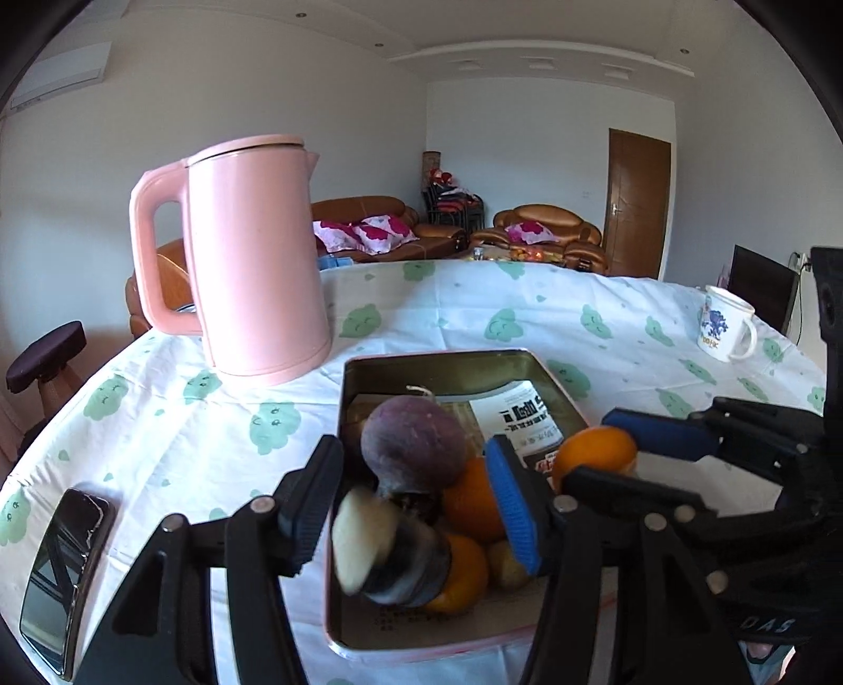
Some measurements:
estimated width of the purple fruit at (412, 443):
51 millimetres
depth of the small oranges at (469, 505):
142 millimetres
nearest to cam (the desk at (209, 421)|the purple fruit at (412, 443)):
The purple fruit
